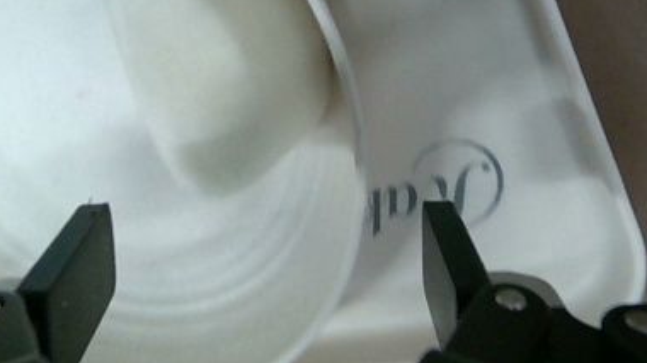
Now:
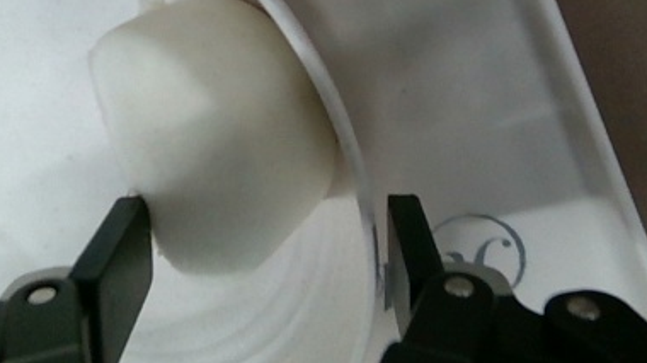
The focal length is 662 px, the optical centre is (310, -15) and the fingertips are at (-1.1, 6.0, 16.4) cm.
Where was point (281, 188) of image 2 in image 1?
[282, 112]
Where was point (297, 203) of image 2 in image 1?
[294, 124]
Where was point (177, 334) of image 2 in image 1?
[179, 263]
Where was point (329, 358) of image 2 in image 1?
[322, 277]
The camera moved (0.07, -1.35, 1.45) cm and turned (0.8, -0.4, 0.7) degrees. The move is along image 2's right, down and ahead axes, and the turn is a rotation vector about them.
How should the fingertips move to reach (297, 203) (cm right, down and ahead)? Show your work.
Same point in image 1: (294, 124)
Lens distortion: small
Without the rotation = (294, 124) rotated by (-0.8, 0.4, -0.7) degrees = (300, 134)
Shift in y = 134 - 203 = -69 px
Pixels from centre = 134 - (-15) = 149 px
Depth = (focal length * move down - pixels from centre * move ahead) / shift = (662 * (-1.35) - 149 * 1.45) / (-69) = (-893.7 - 216.05) / (-69) = -1109.75 / (-69) = 16.1 cm
Right of the camera = (x - centre x) * depth / focal length = (297 - 310) * 16.1 / 662 = -0.3 cm
Down from the camera = (y - centre y) * depth / focal length = (203 - (-15)) * 16.1 / 662 = 5.3 cm
From the fingertips = (right, down, depth) - fingertips = (-0.3, 5.3, 16.1) - (-1.1, 6.0, 16.4) = (0.8, -0.7, -0.3) cm
Would closing now pinch that exact spot? yes
